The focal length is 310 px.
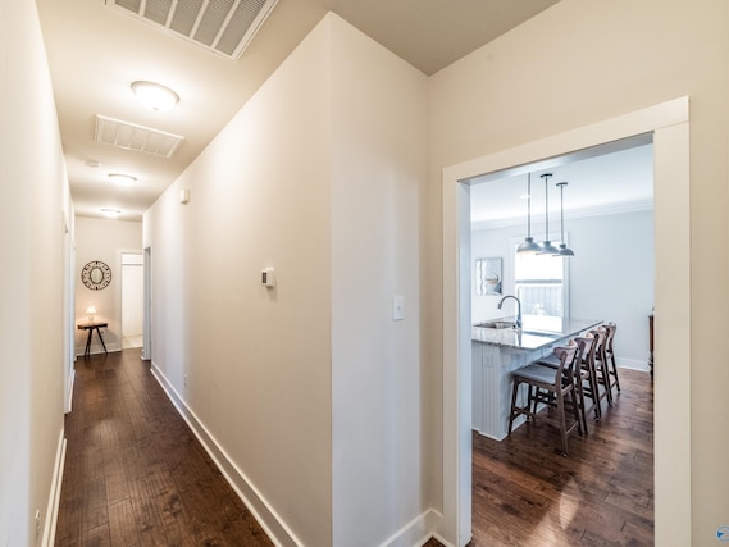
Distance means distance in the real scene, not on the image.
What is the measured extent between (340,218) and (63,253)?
306cm

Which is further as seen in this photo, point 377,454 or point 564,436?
point 564,436

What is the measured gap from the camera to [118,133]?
8.75 ft

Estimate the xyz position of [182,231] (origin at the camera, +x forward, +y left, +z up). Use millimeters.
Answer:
(3570, 2062, 481)

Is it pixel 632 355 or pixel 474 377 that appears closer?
pixel 474 377

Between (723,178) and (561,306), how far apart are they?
570cm

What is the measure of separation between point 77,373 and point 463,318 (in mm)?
6180

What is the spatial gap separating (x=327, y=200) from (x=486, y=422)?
2750 mm

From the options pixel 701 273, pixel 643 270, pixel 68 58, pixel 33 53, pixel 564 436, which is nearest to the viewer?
pixel 701 273

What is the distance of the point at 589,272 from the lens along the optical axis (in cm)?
569

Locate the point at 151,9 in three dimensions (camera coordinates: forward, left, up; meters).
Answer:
(1.42, 0.96, 1.19)

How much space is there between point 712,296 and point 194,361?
146 inches

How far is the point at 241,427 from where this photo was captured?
7.43 feet

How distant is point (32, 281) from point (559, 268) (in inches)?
279

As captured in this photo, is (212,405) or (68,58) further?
(212,405)

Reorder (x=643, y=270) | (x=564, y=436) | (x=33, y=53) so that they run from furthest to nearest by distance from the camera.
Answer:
(x=643, y=270) → (x=564, y=436) → (x=33, y=53)

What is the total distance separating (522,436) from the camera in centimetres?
302

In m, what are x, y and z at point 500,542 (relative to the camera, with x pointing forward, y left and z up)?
(1.81, -0.78, -1.55)

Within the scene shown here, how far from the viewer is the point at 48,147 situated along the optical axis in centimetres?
196

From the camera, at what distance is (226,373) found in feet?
8.21

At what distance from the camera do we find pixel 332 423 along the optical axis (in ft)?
4.73

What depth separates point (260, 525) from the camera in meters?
1.94

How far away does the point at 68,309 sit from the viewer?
155 inches
